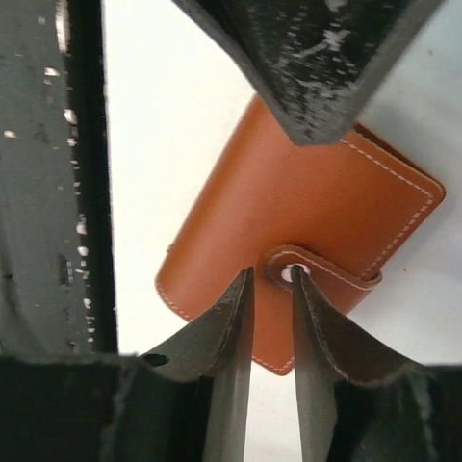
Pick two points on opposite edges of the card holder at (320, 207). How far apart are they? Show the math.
Physical span ≈ 7.3 cm
Edges: (206, 182), (377, 285)
Apparent span = sqrt((377 - 206)^2 + (285 - 182)^2) = 200 px
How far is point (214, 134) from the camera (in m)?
0.16
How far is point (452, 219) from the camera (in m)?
0.16
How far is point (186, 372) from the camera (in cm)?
6.6
